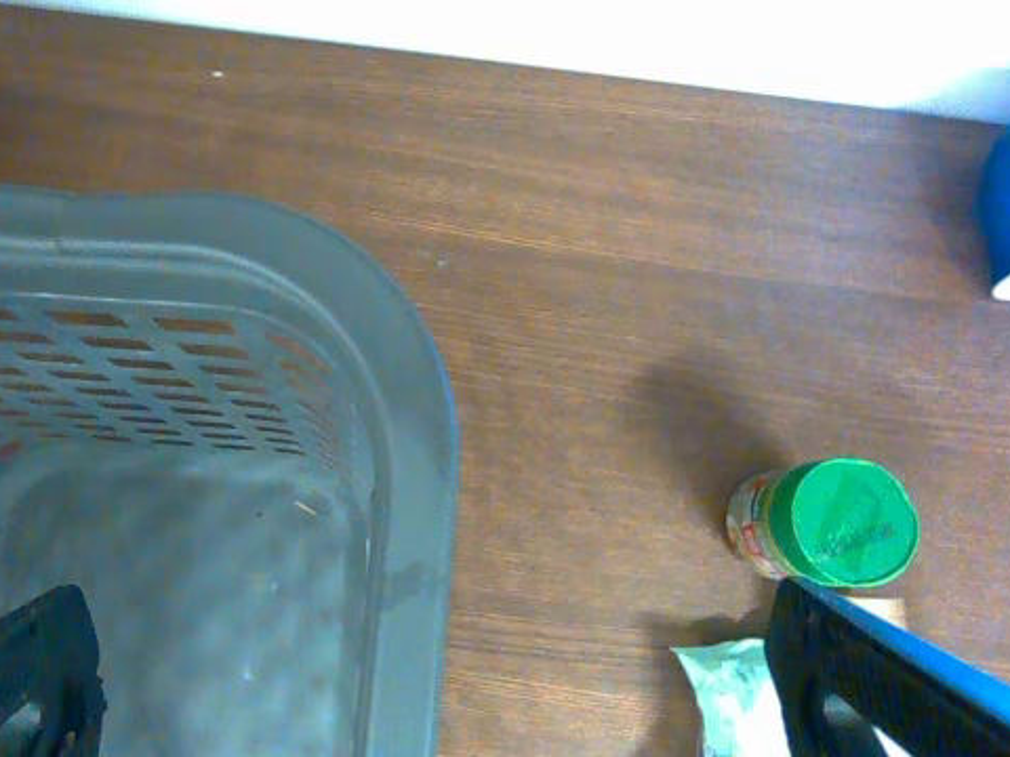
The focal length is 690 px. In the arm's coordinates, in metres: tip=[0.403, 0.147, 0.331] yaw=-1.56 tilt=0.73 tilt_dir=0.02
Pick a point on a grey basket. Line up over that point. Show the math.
Grey basket: at (108, 396)
Going straight down, the gripper lands at: (432, 601)
Offset right in the image ≈ -0.153 m
Offset up in the image ≈ 0.083 m
Image right, in the arm's axes = (cos(yaw), sin(yaw)) = (cos(-1.56), sin(-1.56)) = (0.011, -1.000)
Image up, in the arm's axes = (-sin(yaw), cos(yaw)) = (1.000, 0.011)
Move = offset right * image right + offset up * image up = -0.153 * (0.011, -1.000) + 0.083 * (1.000, 0.011) = (0.081, 0.154) m
Goal = tip + move = (0.403, 0.147) + (0.081, 0.154) = (0.484, 0.301) m
Distance to move = sqrt(0.081^2 + 0.154^2) = 0.174 m
Lined up before the move (within 0.02 m)? 0.174 >= 0.02, so no
